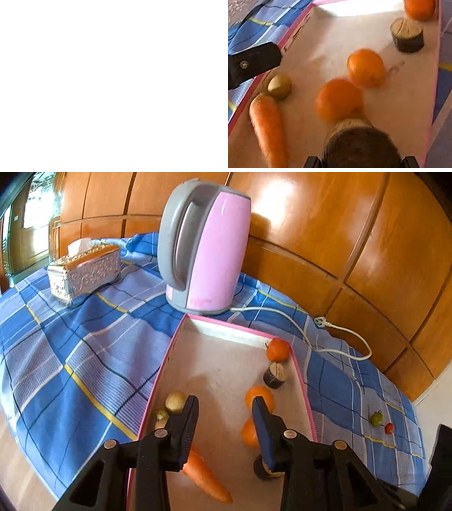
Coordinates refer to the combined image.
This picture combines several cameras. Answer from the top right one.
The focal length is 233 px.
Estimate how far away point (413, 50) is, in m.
0.227
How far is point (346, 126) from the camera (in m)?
0.119
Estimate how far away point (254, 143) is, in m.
0.217
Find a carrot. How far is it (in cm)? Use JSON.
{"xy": [269, 135], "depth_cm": 19.1}
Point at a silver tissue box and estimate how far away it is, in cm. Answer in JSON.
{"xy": [229, 4], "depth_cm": 41.9}
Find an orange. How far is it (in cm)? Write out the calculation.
Pixel: (339, 101)
Edge pixels: (316, 107), (363, 93)
Apparent size = √((363 - 316)² + (107 - 93)²) = 49 px
Actual size ≈ 3.8 cm
Depth = focal length · actual size / apparent size = 233 · 3.8 / 49 = 18.1 cm
